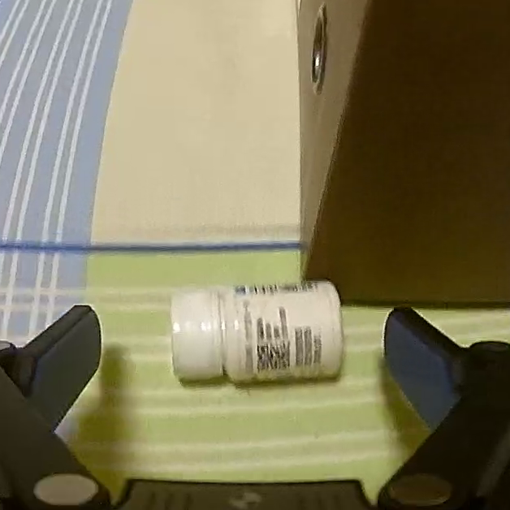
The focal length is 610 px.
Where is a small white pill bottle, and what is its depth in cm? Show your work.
Pixel: (257, 333)
Endpoints: (170, 338), (343, 330)
Apparent size = √((343 - 170)² + (338 - 330)²) = 173 px
Actual size ≈ 4.7 cm
Depth = focal length · actual size / apparent size = 610 · 4.7 / 173 = 16.6 cm
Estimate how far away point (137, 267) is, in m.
0.198
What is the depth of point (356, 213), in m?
0.153
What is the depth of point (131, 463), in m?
0.156
